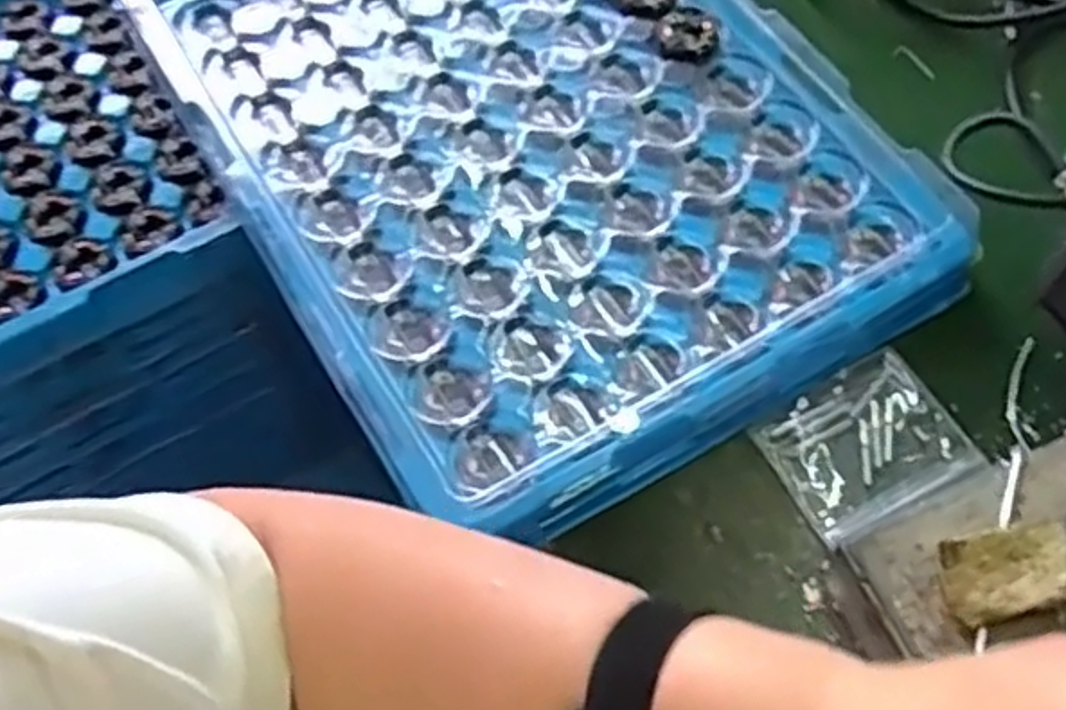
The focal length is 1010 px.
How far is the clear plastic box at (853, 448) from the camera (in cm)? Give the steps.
Endpoints: (791, 499), (939, 401)
True size ≈ 7.6 cm
Size in the image = √((939 − 791)² + (499 − 401)²) = 178 px
Distance from the camera = focal length × true size / size in the image = 1010 × 7.6 / 178 = 43.1 cm
